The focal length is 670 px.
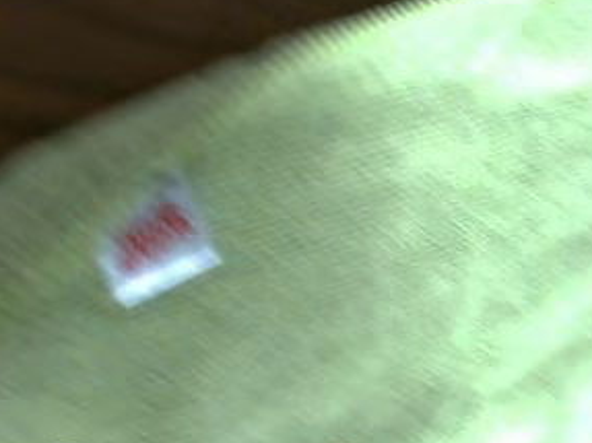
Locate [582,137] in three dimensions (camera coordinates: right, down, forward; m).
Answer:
(0.085, -0.025, 0.217)

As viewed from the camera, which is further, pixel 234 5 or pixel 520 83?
pixel 520 83

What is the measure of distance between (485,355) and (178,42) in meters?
0.140

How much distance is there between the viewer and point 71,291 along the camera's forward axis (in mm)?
125

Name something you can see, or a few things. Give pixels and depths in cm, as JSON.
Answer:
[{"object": "cloth", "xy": [399, 285], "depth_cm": 18.1}, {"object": "tag", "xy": [159, 244], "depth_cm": 13.5}]

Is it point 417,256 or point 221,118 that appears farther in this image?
point 417,256

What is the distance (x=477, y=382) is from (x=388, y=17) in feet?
0.384

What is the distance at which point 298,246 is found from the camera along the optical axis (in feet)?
0.518

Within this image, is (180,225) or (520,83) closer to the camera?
(180,225)

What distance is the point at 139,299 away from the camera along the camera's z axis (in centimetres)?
13.4

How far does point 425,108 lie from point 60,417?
4.39 inches

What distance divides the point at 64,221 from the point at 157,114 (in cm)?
2.7

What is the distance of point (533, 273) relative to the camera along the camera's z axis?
0.219 metres

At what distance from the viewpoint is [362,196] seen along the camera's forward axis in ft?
0.543

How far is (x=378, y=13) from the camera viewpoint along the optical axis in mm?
158

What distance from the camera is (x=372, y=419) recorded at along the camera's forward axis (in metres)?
0.188

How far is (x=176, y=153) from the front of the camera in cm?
13.3

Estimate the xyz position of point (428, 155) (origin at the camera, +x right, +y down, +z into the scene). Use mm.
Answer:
(32, -16, 176)
